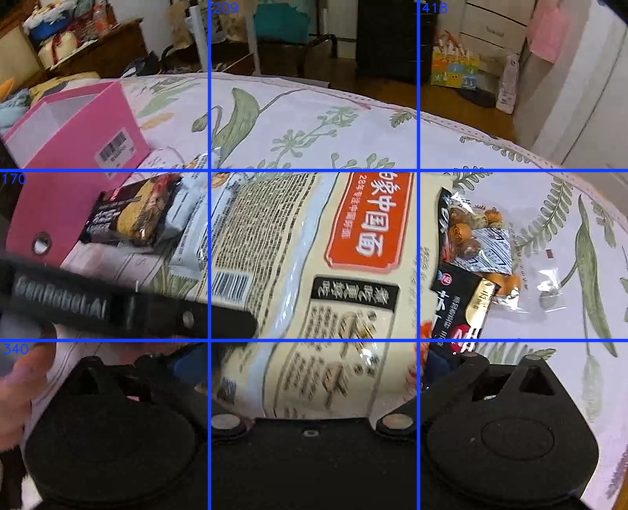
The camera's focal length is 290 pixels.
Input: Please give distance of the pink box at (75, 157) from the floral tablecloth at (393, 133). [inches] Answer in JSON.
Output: {"answer_in": 13.2}
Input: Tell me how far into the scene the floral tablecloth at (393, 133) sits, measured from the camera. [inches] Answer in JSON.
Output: {"answer_in": 11.2}
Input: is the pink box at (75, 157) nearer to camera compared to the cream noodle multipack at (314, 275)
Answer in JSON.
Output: {"answer": false}
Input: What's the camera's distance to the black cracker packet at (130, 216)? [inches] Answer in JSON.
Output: {"answer_in": 7.9}
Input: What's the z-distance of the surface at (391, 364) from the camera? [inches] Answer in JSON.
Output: {"answer_in": 4.5}
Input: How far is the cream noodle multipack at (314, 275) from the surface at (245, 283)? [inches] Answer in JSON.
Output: {"answer_in": 1.6}
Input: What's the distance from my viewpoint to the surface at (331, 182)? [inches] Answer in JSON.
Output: {"answer_in": 6.8}
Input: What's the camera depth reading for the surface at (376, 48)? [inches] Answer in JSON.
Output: {"answer_in": 42.2}
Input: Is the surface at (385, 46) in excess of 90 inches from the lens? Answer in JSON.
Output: {"answer": false}
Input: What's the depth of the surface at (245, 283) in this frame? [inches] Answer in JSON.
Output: {"answer_in": 6.2}
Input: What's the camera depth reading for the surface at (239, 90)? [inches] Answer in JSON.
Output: {"answer_in": 14.3}
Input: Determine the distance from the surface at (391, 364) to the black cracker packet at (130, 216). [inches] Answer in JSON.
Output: {"answer_in": 8.5}
